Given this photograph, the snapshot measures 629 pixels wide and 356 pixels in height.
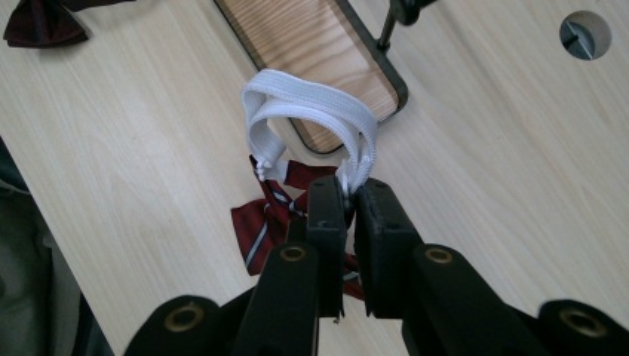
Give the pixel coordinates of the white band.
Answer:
[312, 111]

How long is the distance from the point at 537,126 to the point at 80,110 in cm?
42.1

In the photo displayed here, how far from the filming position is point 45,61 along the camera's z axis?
29.7 centimetres

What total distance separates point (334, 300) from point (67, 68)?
1.134 feet

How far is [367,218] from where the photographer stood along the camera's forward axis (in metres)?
0.087

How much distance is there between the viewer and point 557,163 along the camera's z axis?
11.56 inches

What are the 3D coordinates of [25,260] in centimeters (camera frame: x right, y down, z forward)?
(-29.7, 8.5, 33.0)

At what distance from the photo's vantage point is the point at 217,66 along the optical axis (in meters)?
0.298

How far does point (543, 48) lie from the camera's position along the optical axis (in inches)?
11.97

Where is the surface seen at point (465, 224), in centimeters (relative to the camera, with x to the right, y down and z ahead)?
(13.5, 4.2, 28.8)

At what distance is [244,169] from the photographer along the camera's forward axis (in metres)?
0.289

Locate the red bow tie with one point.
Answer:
(264, 218)

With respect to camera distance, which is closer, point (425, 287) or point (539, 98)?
point (425, 287)

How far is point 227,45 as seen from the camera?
11.79 inches

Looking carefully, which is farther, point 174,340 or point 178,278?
point 178,278

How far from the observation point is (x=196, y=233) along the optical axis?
28.3cm

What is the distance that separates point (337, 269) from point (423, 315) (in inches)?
0.84

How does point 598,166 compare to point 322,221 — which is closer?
point 322,221

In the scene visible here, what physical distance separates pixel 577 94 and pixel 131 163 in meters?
0.417
